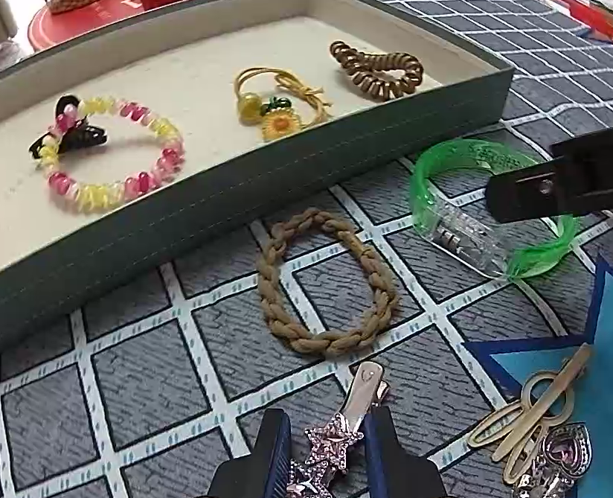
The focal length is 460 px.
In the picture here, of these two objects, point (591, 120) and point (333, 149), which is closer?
point (333, 149)

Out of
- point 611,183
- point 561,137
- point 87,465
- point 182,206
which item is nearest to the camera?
point 611,183

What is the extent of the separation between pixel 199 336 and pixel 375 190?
3.86 inches

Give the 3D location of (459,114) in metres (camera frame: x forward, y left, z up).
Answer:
(0.215, -0.075, 0.069)

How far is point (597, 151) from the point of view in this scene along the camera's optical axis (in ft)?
0.308

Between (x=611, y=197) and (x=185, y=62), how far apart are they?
0.277 meters

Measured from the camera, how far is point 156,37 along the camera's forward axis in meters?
0.300

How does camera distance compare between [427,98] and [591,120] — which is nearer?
[427,98]

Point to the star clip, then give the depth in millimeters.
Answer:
(320, 472), 116 millimeters

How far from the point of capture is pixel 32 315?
0.144 metres

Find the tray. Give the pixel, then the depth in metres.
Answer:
(242, 211), 0.177 metres

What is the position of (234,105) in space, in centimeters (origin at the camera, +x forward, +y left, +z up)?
(24.5, 4.0, 8.0)

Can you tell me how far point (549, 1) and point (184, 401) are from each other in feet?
6.824

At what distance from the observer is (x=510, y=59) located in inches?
12.27

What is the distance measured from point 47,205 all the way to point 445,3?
1.323 feet

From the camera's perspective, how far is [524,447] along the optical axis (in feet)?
0.390

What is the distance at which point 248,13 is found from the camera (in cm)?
32.8

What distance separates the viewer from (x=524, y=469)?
0.114 meters

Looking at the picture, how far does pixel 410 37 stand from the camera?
0.907 feet
